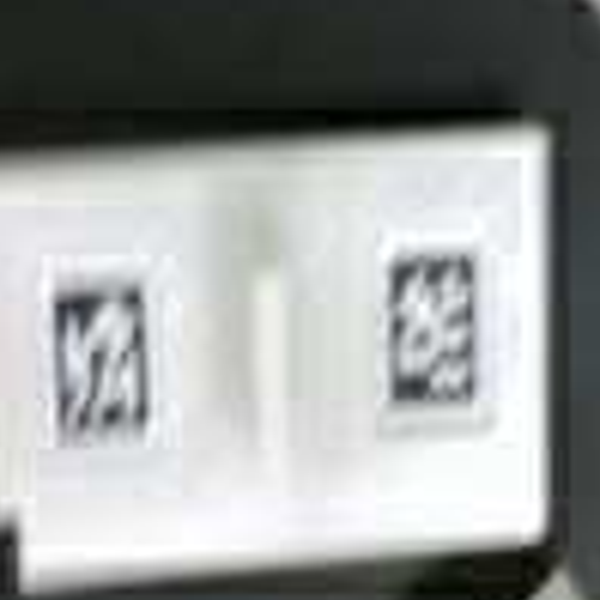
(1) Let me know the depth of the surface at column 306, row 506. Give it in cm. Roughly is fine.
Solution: 21 centimetres
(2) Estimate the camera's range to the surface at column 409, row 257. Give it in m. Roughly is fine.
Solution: 0.21 metres
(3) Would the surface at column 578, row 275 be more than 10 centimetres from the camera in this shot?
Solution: Yes
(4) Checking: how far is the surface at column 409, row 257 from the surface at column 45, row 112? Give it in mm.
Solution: 83 millimetres
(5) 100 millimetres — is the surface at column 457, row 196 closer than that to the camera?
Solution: No
